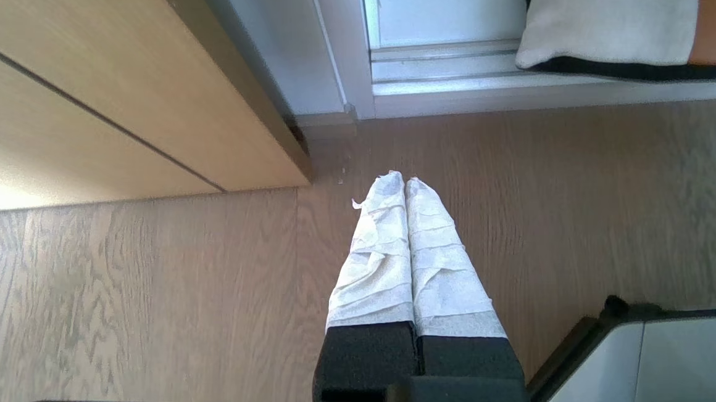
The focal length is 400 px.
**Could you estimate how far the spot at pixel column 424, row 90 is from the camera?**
Roughly 70.3 cm from the viewpoint.

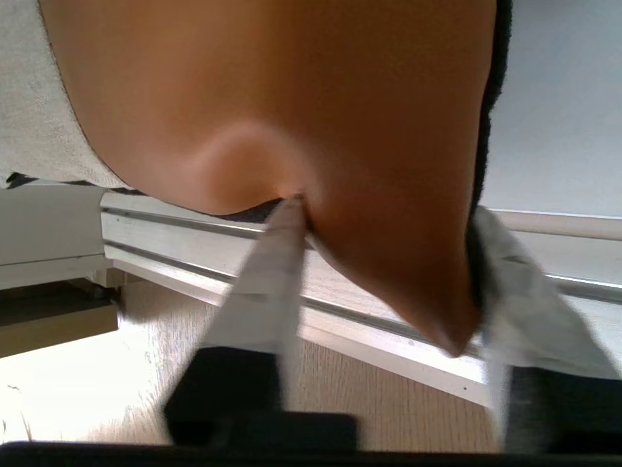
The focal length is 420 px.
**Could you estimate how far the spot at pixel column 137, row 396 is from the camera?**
Roughly 67.2 cm from the viewpoint.

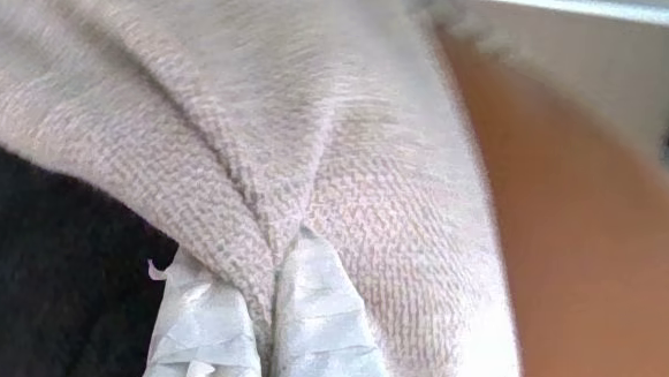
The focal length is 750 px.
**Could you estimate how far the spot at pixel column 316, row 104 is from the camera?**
Roughly 13.0 cm from the viewpoint.

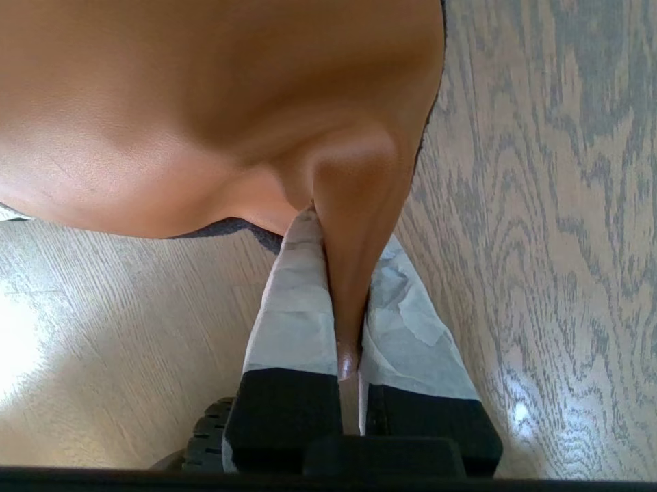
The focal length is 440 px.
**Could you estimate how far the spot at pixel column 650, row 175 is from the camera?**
Roughly 29.2 cm from the viewpoint.

